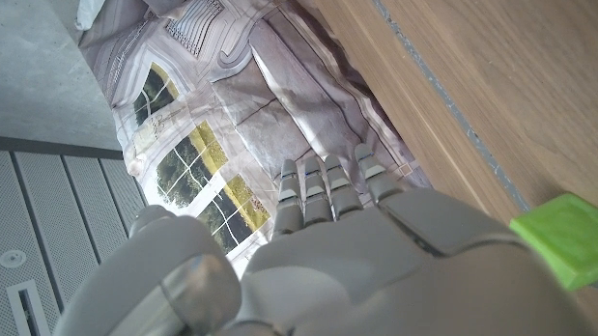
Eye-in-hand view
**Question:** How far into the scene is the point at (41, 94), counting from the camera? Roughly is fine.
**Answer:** 99 cm

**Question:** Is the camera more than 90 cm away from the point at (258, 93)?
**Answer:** no

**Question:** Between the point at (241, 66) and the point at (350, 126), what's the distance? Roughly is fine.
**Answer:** 39 cm

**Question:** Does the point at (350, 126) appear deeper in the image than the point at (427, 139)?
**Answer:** yes

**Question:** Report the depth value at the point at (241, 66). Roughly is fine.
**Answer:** 69 cm

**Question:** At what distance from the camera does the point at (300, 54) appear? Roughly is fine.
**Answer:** 61 cm

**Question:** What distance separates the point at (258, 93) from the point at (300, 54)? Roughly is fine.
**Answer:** 16 cm

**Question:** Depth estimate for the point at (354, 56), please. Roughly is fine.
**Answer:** 58 cm

